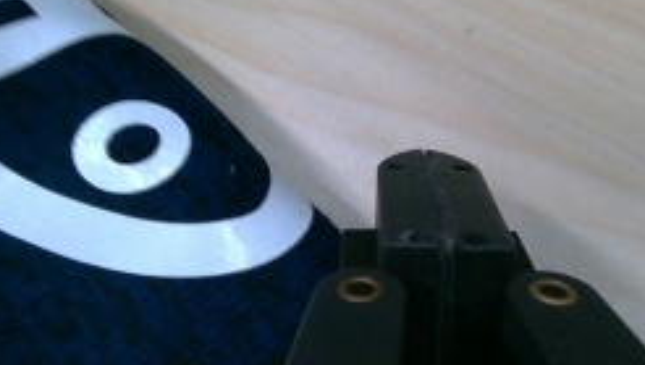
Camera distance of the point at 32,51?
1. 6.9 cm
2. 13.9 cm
2

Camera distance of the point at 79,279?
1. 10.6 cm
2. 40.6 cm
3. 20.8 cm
1

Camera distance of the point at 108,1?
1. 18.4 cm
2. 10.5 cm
1

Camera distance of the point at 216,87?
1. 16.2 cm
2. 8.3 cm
1

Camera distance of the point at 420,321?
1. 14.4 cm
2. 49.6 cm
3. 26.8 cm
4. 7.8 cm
4

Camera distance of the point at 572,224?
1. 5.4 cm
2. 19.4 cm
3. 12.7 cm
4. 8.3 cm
3

